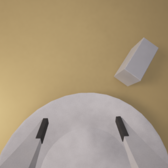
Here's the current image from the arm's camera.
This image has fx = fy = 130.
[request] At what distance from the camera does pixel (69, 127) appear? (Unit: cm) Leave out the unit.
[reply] 18.3
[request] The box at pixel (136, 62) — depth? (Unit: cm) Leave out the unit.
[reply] 19.0
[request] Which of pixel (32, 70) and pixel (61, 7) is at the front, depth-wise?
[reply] pixel (32, 70)
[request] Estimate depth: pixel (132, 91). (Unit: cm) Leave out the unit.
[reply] 22.1
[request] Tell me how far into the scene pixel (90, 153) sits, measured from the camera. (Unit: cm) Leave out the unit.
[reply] 18.2
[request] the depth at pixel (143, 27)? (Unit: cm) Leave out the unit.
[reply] 25.9
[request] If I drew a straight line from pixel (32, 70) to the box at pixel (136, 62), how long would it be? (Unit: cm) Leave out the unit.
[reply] 15.9
